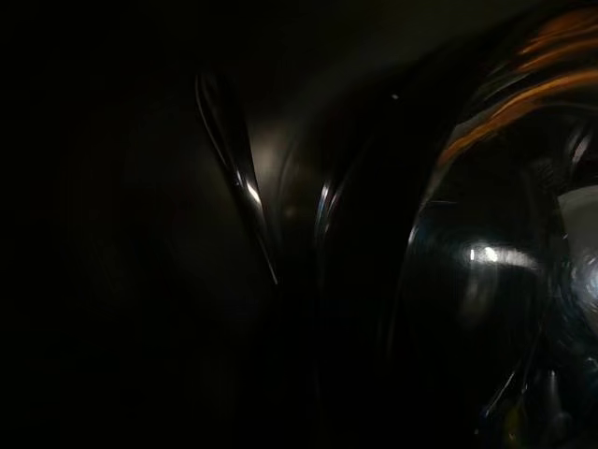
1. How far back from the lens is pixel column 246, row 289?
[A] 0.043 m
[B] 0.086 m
B
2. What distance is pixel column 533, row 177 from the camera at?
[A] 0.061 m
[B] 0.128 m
B
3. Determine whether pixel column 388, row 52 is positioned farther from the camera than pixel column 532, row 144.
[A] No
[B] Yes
A
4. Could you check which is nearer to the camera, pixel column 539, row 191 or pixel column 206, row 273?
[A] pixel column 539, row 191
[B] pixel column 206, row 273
B
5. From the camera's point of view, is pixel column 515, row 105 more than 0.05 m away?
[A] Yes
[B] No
A
